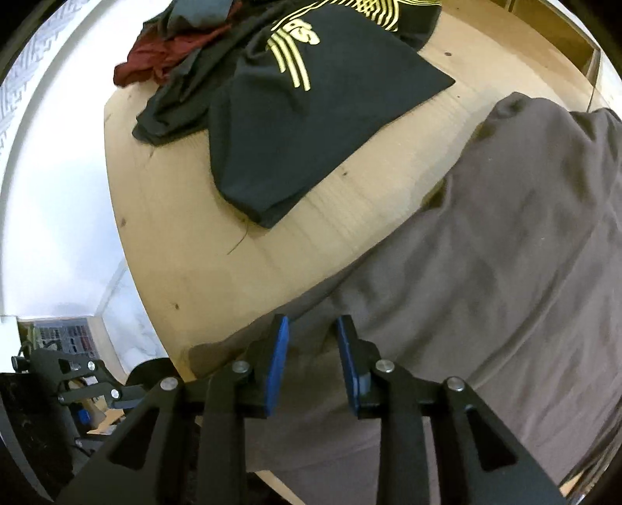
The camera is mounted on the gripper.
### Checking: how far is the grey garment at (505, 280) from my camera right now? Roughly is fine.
Roughly 11 centimetres

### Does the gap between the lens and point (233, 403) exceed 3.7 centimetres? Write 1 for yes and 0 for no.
1

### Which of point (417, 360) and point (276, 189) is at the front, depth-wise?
Point (417, 360)

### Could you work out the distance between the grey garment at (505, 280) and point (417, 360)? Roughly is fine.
Roughly 7 centimetres

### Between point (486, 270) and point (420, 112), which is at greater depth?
Point (420, 112)

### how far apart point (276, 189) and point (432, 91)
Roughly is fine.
Roughly 15 centimetres

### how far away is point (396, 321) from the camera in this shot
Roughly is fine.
Roughly 12 centimetres

